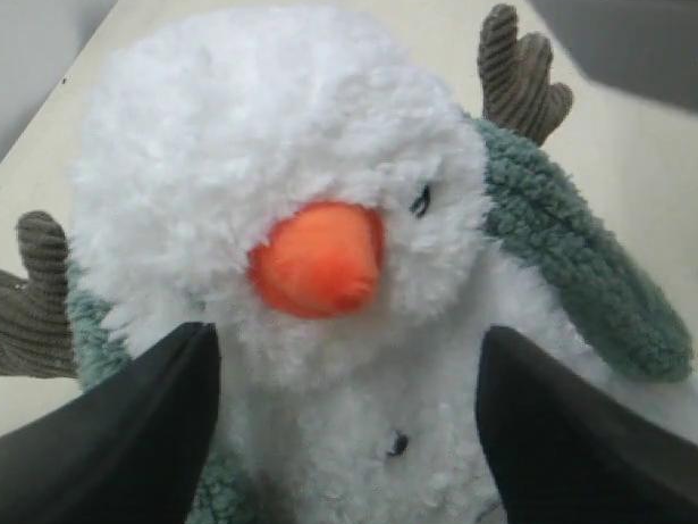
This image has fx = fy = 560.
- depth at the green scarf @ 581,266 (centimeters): 16
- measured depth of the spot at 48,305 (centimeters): 15
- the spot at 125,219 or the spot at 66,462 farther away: spot at 125,219
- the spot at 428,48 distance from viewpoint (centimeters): 39
